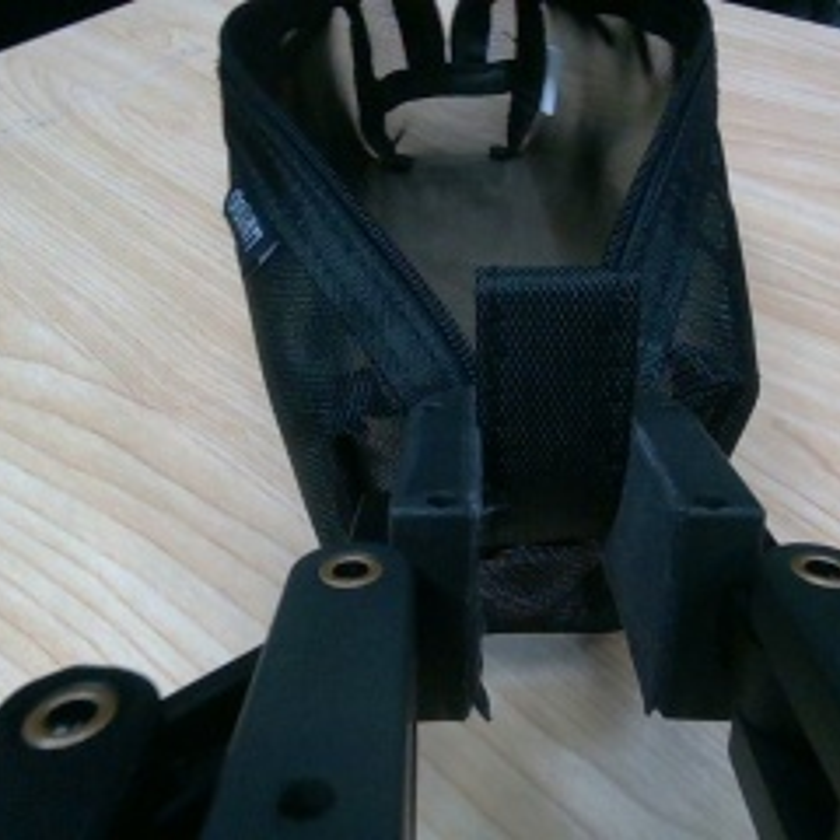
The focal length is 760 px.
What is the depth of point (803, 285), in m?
0.23
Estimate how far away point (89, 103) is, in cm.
32.4
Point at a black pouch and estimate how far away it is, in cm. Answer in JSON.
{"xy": [481, 204], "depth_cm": 24.4}
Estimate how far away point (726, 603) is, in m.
0.08
